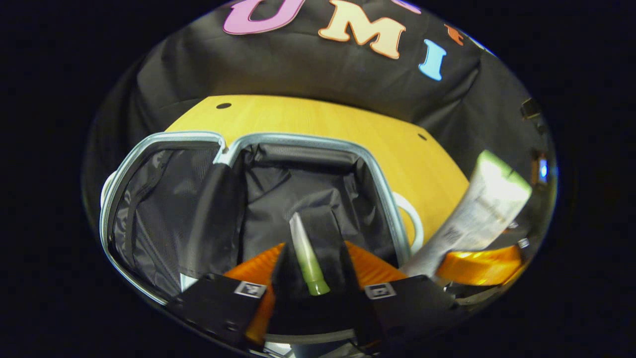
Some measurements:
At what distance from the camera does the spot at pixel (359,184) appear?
27 cm

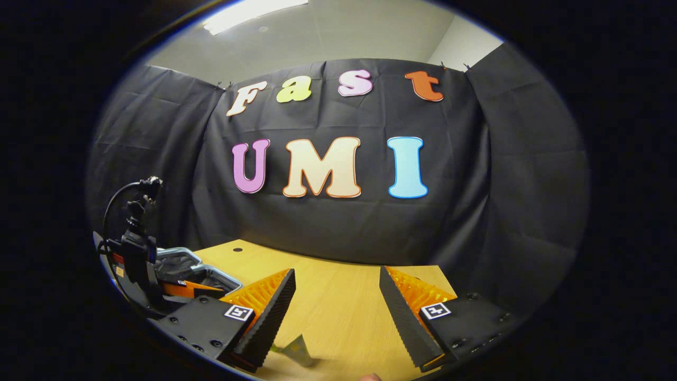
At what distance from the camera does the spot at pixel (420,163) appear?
69 cm

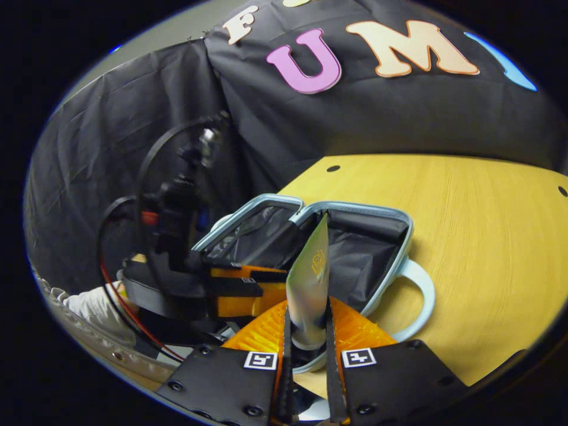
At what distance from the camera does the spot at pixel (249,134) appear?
93 cm

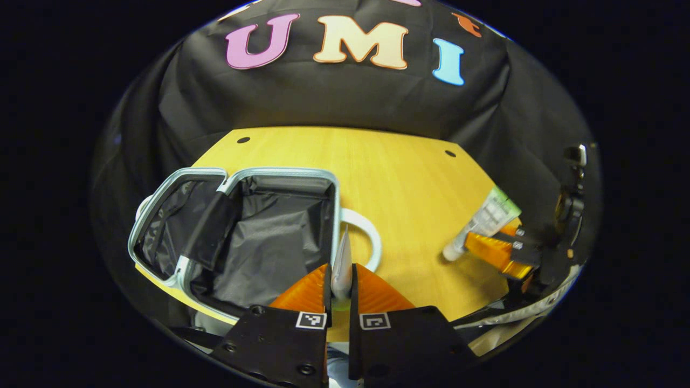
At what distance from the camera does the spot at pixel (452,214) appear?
38 cm

